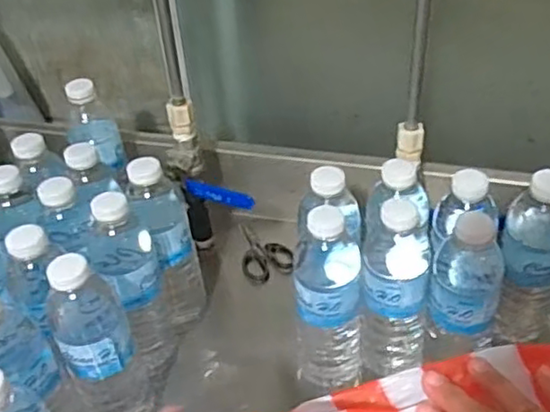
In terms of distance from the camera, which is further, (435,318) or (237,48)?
(237,48)

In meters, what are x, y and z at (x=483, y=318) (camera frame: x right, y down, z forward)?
(0.178, 0.096, 0.542)

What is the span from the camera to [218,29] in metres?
0.831

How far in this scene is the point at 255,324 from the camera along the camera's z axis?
2.899 feet

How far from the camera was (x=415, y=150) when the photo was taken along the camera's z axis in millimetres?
638

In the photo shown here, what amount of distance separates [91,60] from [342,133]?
15.51 inches

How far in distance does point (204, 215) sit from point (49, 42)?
0.384 meters

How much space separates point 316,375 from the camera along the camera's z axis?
651 millimetres

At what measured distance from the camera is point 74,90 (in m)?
0.738

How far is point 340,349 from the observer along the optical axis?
0.661 meters

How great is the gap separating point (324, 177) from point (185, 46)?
36.3 centimetres

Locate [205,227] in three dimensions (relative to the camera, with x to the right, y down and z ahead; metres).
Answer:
(-0.086, 0.027, 0.802)

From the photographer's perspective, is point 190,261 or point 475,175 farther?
point 190,261

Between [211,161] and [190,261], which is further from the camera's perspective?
[211,161]

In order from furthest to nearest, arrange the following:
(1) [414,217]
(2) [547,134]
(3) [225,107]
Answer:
(3) [225,107] > (2) [547,134] > (1) [414,217]

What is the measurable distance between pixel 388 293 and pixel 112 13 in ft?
1.954

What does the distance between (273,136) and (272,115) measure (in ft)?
0.096

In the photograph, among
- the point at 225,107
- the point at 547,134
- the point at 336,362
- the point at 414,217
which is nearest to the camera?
the point at 414,217

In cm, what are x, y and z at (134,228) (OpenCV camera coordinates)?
(-13.1, 2.1, 60.2)

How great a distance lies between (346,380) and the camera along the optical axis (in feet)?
2.128

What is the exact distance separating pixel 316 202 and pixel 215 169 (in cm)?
27.6

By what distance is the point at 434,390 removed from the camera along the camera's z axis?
1.243ft

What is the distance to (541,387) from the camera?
383 mm
